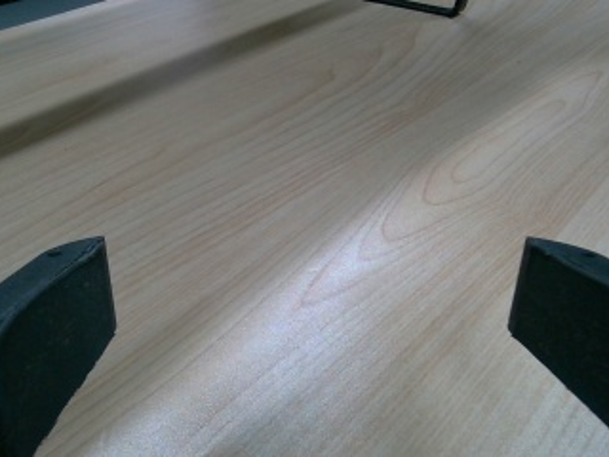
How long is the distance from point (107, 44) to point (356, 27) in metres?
0.216

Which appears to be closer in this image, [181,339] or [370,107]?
[181,339]

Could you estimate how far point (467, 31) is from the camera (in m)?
0.329

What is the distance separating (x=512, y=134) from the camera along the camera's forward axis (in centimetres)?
22.3

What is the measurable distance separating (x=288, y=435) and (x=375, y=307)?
0.052 m

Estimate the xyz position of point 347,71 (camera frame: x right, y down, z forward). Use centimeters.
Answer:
(2.9, -10.8, 28.7)

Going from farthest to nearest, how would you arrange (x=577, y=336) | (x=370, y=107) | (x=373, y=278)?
(x=370, y=107) → (x=373, y=278) → (x=577, y=336)

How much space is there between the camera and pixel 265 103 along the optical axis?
0.257 meters

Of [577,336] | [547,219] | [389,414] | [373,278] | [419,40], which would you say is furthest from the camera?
[419,40]

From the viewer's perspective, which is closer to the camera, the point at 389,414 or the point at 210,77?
the point at 389,414

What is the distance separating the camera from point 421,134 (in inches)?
8.88

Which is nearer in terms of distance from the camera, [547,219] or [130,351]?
[130,351]

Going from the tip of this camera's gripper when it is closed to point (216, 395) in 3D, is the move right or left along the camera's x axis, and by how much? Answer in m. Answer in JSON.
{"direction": "left", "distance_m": 0.027}

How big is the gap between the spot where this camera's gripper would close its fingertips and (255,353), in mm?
42

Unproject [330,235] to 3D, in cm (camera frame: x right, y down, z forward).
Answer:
(1.0, 0.3, 17.3)

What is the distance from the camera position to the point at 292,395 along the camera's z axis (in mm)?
124

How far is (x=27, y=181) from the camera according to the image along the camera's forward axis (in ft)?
0.677

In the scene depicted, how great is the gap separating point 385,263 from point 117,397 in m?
0.104

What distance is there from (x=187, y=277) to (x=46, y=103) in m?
0.204

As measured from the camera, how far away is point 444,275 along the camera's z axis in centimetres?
15.7

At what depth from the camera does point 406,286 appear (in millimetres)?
153

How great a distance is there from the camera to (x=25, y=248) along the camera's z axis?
0.170 metres

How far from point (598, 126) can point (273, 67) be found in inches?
7.79

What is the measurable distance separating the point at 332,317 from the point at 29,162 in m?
0.193

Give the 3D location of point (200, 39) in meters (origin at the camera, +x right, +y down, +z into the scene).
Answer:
(-0.089, -0.162, 0.346)

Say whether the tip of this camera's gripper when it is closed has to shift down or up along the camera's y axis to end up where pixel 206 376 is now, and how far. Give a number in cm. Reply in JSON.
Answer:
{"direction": "down", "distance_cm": 3.9}

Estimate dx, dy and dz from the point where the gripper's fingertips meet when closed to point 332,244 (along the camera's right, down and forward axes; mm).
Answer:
(11, -1, 55)
